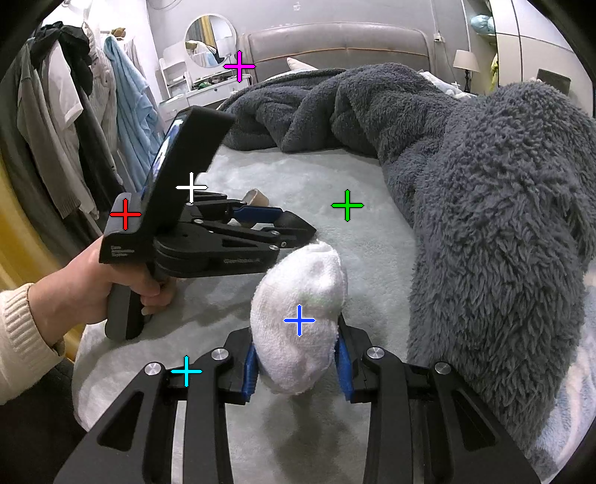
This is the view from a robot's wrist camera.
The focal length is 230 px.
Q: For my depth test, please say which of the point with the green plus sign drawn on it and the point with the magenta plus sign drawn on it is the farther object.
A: the point with the magenta plus sign drawn on it
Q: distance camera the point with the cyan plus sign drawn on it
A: 2.8 inches
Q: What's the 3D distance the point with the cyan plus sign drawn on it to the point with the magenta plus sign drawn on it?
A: 80.0 inches
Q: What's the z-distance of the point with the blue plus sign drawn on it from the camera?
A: 3.2 inches
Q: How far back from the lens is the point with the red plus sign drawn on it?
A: 4.7 inches
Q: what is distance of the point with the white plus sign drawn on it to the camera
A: 4.8 inches
